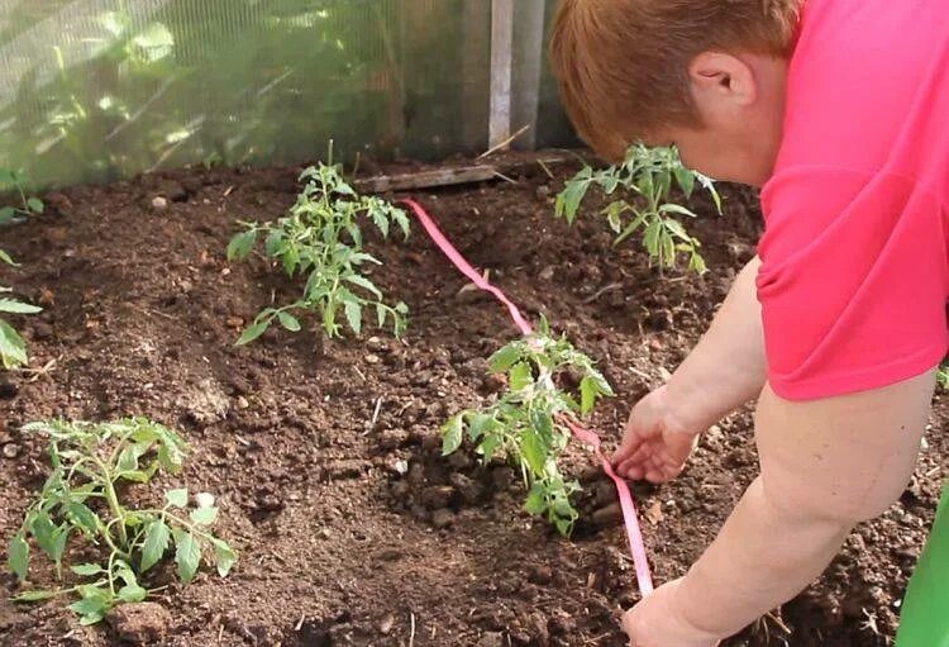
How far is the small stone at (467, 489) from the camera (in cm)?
197.5
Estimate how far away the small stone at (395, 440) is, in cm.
206.6
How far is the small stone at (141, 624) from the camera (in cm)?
172.7
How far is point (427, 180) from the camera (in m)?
2.787
